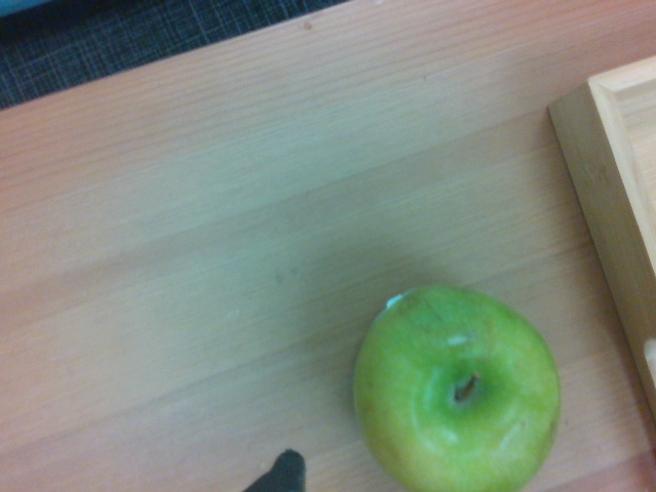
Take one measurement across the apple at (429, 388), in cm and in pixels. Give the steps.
Actual span ≈ 6.6 cm
Endpoints: (354, 388), (559, 388)
Span in the image = 559 − 354 = 205 px
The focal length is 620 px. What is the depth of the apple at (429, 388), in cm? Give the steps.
Distance = focal length × actual span / span in the image = 620 × 6.6 / 205 = 20.0 cm
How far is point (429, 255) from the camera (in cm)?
25.5
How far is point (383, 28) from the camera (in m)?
0.264
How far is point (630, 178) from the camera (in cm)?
22.7
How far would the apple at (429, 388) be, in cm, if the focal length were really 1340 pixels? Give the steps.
Distance = focal length × actual span / span in the image = 1340 × 6.6 / 205 = 43.1 cm
